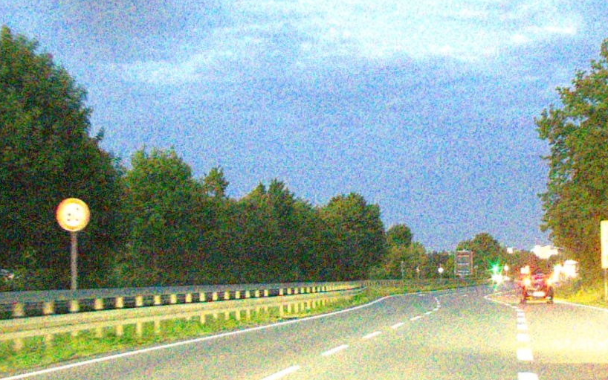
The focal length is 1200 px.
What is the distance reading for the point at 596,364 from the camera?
19778mm

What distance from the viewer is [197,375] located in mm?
17520

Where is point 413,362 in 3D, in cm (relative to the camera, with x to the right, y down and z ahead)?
(186, 277, 2008)

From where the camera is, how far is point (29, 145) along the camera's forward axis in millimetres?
54898

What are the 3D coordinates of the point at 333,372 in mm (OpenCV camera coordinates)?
(448, 2646, 18175)

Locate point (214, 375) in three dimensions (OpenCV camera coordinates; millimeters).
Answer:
(-1312, 2596, 17556)

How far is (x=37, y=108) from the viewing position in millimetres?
56086

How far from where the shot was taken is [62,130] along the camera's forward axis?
189 ft

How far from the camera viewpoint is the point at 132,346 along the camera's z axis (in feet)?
77.9

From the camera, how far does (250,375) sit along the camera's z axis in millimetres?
17498

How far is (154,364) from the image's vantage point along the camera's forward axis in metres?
19.8

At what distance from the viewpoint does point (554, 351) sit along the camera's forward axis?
76.0 ft
